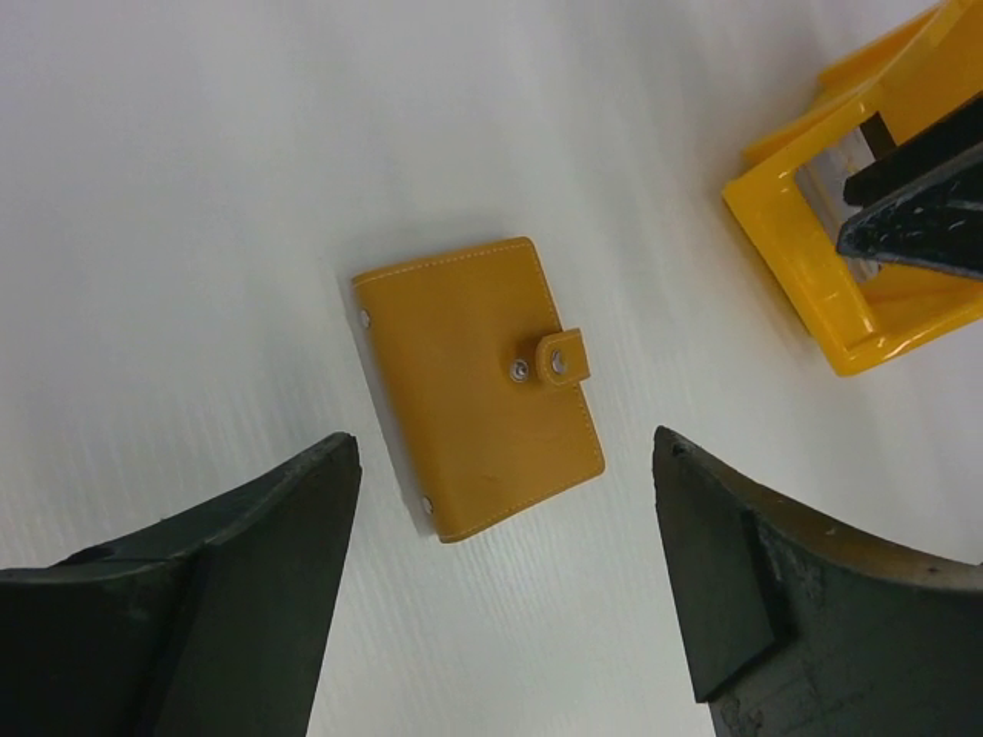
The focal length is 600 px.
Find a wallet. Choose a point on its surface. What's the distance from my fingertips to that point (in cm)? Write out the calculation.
Where the fingertips would meet: at (503, 446), depth ≈ 14.9 cm
Wallet: at (483, 369), depth ≈ 23.0 cm
Ahead = object depth - fingertip depth = 23.0 - 14.9 = 8.1 cm
Right of the fingertips ≈ -0.7 cm
Down from the fingertips ≈ -1.9 cm
Straight-line distance = sqrt(ahead^2 + right^2 + down^2) = sqrt(8.1^2 + (-0.7)^2 + (-1.9)^2) = 8.3 cm
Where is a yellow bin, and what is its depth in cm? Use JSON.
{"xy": [879, 76], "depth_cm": 26.6}
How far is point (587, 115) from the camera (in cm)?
28.1
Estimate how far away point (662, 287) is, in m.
0.29
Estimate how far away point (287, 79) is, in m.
0.22
